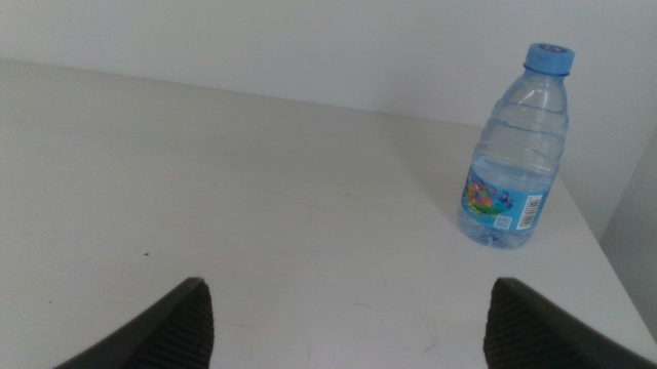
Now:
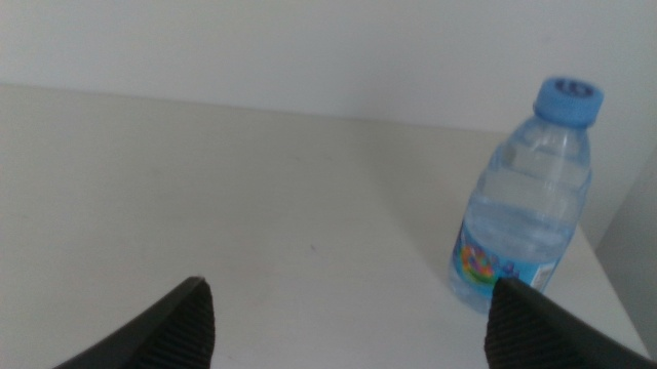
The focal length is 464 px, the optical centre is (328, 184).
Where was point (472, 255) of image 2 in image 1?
[476, 190]
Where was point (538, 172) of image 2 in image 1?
[526, 117]
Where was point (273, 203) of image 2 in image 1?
[315, 165]
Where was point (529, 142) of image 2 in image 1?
[519, 96]
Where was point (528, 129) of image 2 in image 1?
[518, 85]
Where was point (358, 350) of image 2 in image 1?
[383, 259]
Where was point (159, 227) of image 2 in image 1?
[225, 173]
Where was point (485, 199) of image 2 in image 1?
[486, 143]
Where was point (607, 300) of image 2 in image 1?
[591, 247]
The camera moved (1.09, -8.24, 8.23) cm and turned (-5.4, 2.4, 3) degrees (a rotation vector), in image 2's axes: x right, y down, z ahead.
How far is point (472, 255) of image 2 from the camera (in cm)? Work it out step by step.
Match in image 1: (476, 190)
Lens distortion: small
Corrected for the turn = (476, 190) rotated by (5.4, -2.4, -3) degrees = (454, 139)
Disparity in y = 139 - 255 = -116 px
Pixels from centre = 139 - 184 = -45 px
Depth = (focal length · move down - pixels from centre · move ahead) / disparity = (464 · (-8.24) - (-45) · 8.23) / (-116) = (-3823.36 - (-370.35)) / (-116) = -3453.01 / (-116) = 29.8 cm
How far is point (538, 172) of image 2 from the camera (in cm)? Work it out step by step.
Match in image 1: (526, 117)
Lens distortion: small
Corrected for the turn = (526, 117) rotated by (5.4, -2.4, -3) degrees = (502, 63)
Disparity in y = 63 - 172 = -109 px
Pixels from centre = 63 - 184 = -121 px
Depth = (focal length · move down - pixels from centre · move ahead) / disparity = (464 · (-8.24) - (-121) · 8.23) / (-109) = (-3823.36 - (-995.83)) / (-109) = -2827.53 / (-109) = 25.9 cm
